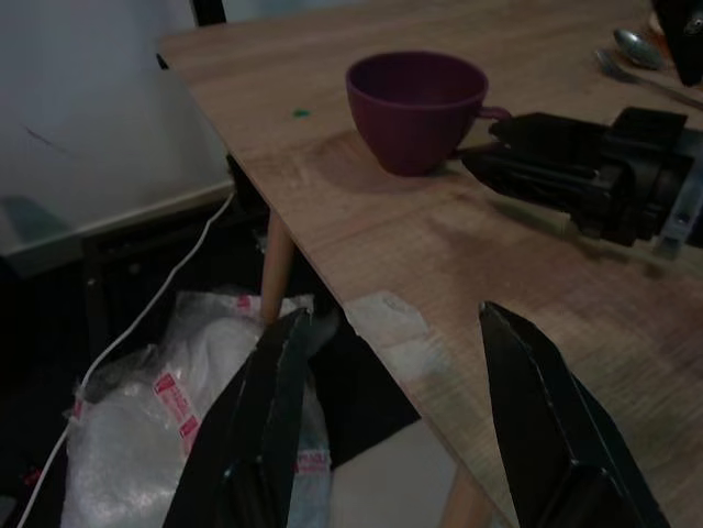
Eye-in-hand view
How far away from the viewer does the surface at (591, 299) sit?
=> around 27 cm
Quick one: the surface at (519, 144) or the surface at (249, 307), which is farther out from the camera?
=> the surface at (249, 307)
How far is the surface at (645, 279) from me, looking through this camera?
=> around 28 cm
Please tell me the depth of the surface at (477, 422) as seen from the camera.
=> around 22 cm
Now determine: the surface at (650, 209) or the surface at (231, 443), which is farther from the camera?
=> the surface at (650, 209)
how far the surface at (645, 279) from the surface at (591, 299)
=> around 4 cm
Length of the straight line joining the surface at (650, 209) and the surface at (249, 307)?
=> around 89 cm
